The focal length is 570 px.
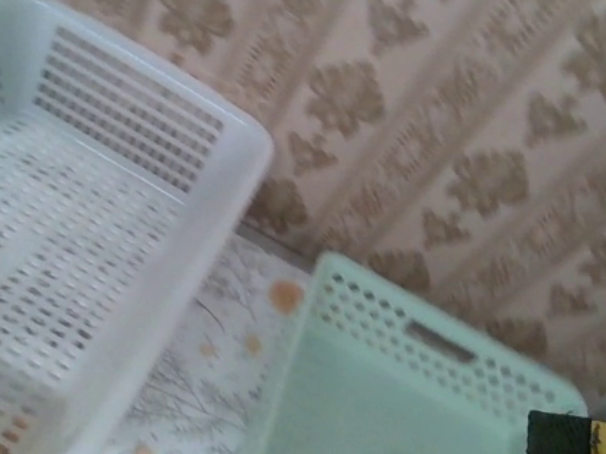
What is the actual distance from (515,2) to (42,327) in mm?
399

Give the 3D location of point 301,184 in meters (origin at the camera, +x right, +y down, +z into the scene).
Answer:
(-0.002, -0.040, 0.534)

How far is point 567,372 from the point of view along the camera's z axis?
1.994ft

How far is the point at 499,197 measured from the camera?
1.629 feet

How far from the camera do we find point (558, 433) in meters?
0.091

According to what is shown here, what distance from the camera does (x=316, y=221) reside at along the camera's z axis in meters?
0.559

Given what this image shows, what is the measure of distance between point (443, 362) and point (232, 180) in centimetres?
23.7

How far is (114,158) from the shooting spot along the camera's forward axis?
0.511m

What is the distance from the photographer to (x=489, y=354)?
478 mm

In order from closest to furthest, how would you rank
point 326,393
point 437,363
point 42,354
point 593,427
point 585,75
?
point 593,427 → point 42,354 → point 585,75 → point 326,393 → point 437,363

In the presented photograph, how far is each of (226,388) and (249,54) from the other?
269 millimetres

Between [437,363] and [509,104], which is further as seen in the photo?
[437,363]

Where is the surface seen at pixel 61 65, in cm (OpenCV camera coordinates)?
(-21.2, -14.1, 47.9)

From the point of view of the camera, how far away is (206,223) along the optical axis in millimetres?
432

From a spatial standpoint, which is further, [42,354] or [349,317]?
[349,317]

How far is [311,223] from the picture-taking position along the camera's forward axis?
560mm

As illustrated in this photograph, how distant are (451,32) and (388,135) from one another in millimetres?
97

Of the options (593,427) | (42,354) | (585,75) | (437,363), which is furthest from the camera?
(437,363)

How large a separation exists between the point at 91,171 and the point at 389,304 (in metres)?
0.285

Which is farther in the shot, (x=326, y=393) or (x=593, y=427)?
(x=326, y=393)

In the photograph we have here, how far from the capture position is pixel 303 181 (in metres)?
0.532

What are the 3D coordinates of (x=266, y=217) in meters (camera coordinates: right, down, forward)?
(-0.037, -0.009, 0.569)

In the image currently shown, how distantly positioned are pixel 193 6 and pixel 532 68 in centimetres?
26.3
